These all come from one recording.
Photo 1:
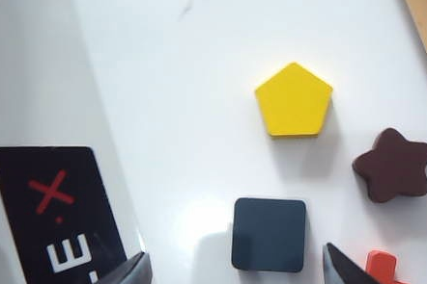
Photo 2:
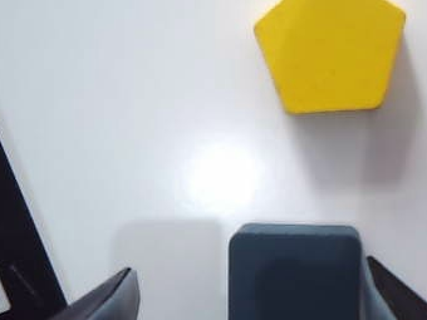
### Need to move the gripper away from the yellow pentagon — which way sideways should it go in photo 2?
Left

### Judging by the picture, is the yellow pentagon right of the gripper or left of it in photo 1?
Right

